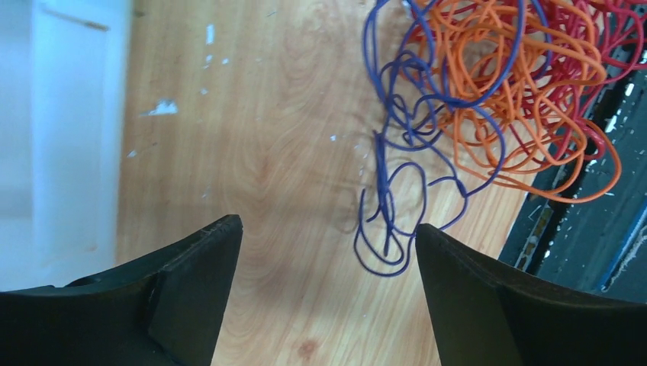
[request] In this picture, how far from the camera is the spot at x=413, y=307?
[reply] Close to 22.9 cm.
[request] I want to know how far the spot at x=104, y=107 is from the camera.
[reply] The depth is 12.6 cm.
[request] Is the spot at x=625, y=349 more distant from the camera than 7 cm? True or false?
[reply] false
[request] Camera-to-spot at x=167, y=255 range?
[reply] It's about 9.7 cm away.
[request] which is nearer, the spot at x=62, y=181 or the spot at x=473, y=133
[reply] The spot at x=62, y=181 sits closer.
